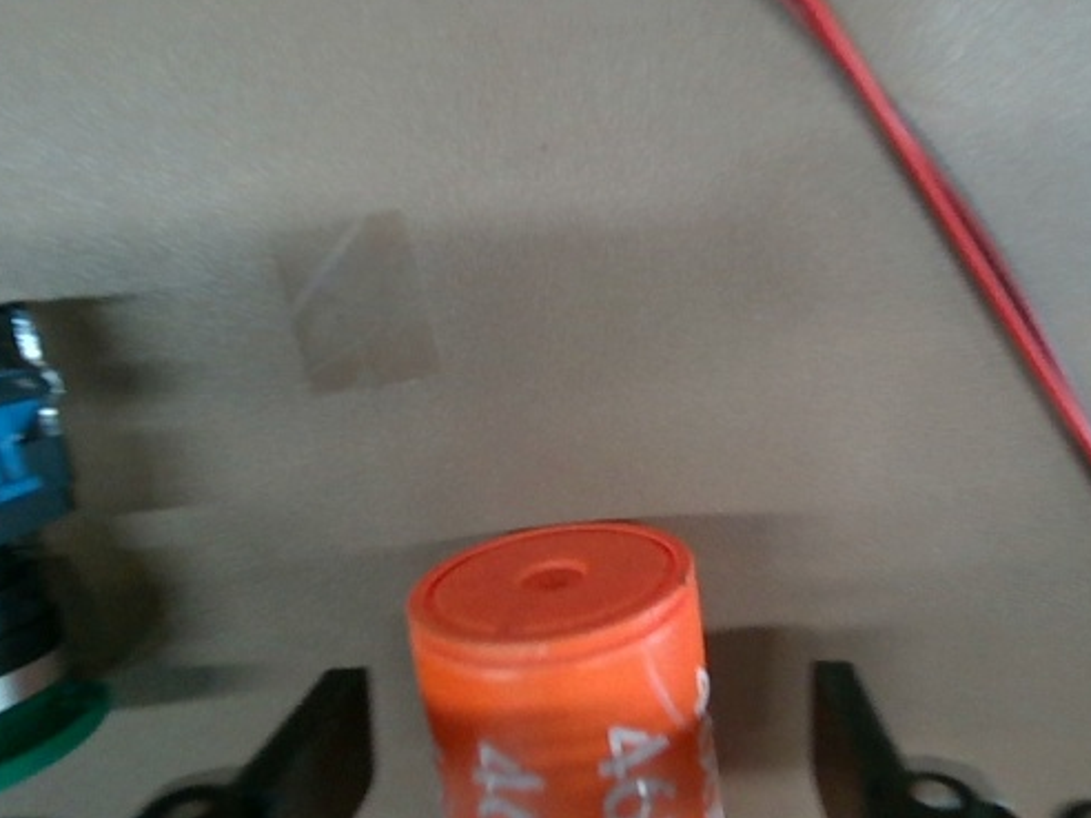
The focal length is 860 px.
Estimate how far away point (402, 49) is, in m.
0.143
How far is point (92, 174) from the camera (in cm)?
14.6
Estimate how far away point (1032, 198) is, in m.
0.148
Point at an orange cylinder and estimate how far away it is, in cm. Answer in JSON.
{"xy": [555, 637], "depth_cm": 11.7}
